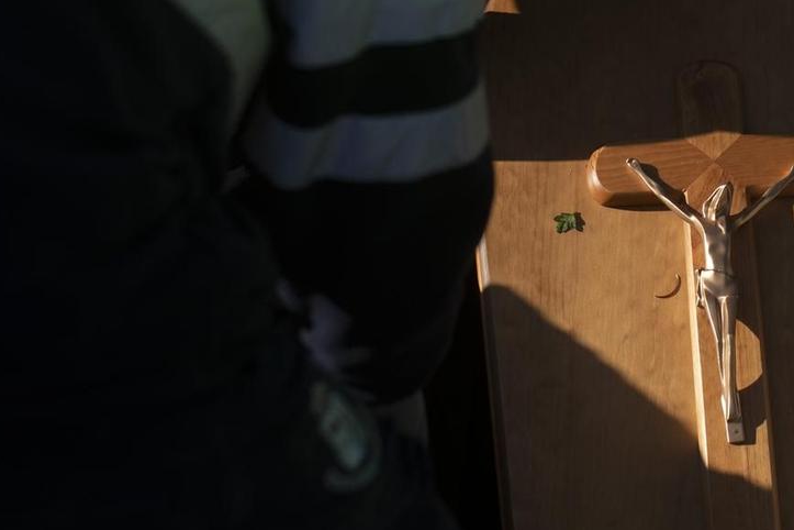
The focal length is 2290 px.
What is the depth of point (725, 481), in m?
2.16
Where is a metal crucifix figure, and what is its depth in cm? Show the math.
Position in the image: (716, 268)
Opposite edges: (712, 189), (734, 440)
Span in pixels = √((734 − 712)² + (440 − 189)²) = 252 px
True span ≈ 24.2 cm
Depth = focal length × true span ÷ span in pixels = 2290 × 24.2 ÷ 252 = 219.9 cm
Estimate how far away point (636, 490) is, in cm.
219.1
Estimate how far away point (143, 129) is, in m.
1.42
